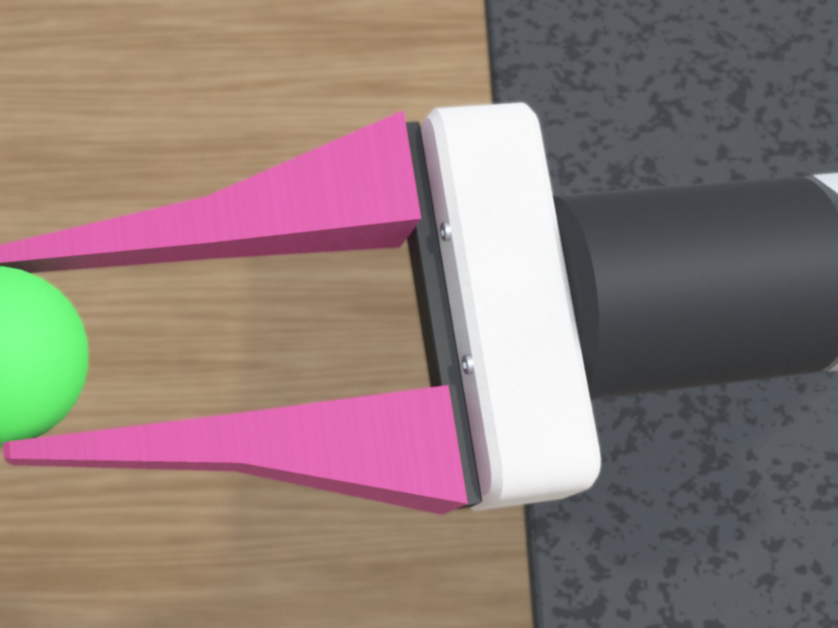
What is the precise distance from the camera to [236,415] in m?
0.331

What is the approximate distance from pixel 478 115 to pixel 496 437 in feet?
0.270

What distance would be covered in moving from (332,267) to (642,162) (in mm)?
777

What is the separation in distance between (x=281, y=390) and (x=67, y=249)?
1.060 m

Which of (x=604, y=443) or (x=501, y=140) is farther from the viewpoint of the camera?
(x=604, y=443)

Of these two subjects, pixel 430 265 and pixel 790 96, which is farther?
pixel 790 96

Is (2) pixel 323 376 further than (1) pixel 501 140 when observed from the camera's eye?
Yes

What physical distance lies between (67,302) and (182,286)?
3.774ft

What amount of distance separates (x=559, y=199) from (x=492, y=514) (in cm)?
97.3

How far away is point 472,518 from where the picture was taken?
1.302m

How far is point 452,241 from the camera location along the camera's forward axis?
34.5cm

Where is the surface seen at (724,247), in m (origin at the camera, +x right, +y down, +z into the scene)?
(0.076, -0.017, 0.349)

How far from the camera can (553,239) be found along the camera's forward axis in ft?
1.143

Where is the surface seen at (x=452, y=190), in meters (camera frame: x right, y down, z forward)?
(0.008, -0.031, 0.346)

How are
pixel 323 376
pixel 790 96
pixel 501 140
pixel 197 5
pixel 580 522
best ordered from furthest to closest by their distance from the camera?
pixel 197 5 > pixel 323 376 > pixel 790 96 > pixel 580 522 > pixel 501 140

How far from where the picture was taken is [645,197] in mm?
358

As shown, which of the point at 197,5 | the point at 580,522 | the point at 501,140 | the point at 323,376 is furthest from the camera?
the point at 197,5

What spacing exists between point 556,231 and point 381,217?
1.74 inches

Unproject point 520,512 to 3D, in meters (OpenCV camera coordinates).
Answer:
(0.094, 0.185, 1.306)

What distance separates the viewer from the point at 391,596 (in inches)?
49.43

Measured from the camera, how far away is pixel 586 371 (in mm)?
348

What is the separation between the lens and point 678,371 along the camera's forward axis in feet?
1.165

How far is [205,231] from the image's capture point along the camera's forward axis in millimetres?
341
